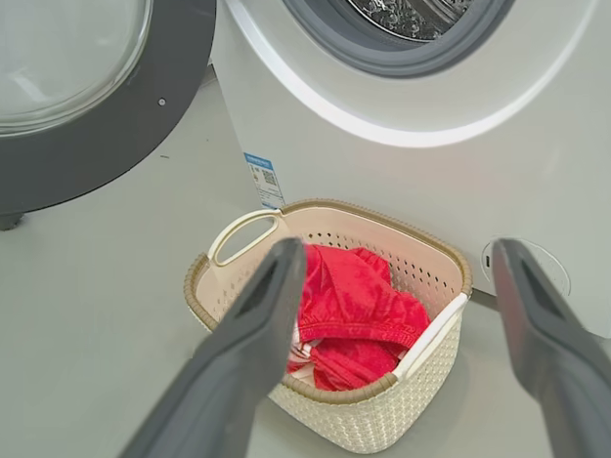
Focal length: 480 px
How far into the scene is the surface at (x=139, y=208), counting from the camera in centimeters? 97.0 centimetres.
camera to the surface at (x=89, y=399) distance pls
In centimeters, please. 62.6 centimetres.
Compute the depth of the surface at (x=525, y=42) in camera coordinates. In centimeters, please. 38.3 centimetres.
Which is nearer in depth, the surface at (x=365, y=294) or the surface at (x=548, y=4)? The surface at (x=548, y=4).
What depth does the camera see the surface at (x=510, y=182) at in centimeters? 45.7 centimetres.
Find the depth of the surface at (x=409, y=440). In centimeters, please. 48.5 centimetres.
